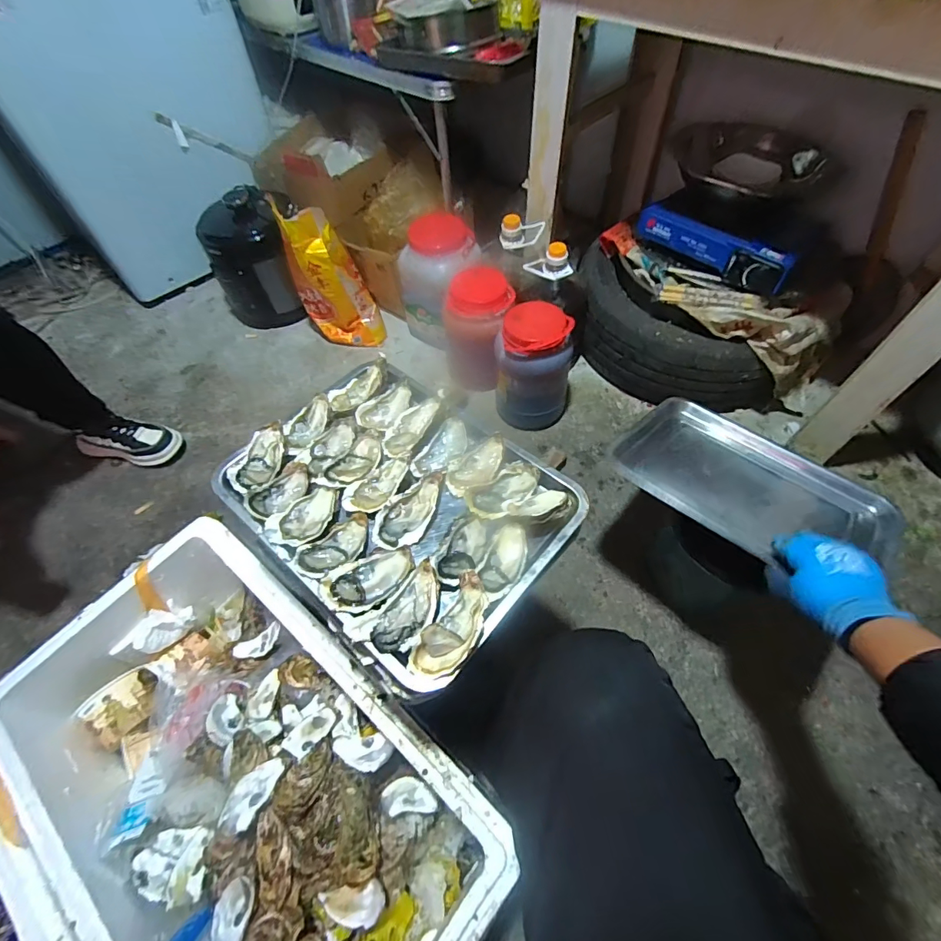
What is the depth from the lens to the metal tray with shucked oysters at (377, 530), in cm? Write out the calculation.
Edges: (262, 427), (499, 627)
Real size across the view ≈ 37.4 cm
Apparent size = sqrt((499 - 262)^2 + (627 - 427)^2) = 310 px
Focal length ≈ 460 px
Distance = focal length * real size / apparent size = 460 * 37.4 / 310 = 55.5 cm
